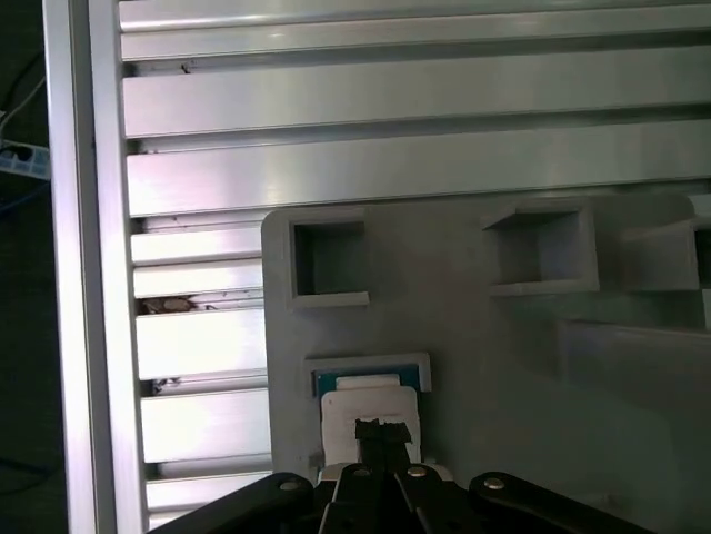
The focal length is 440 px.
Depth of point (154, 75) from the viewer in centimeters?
22.3
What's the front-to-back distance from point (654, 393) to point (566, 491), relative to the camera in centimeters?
6.0
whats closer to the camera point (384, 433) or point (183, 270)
point (384, 433)
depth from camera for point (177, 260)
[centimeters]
21.7
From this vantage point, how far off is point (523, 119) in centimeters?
22.7
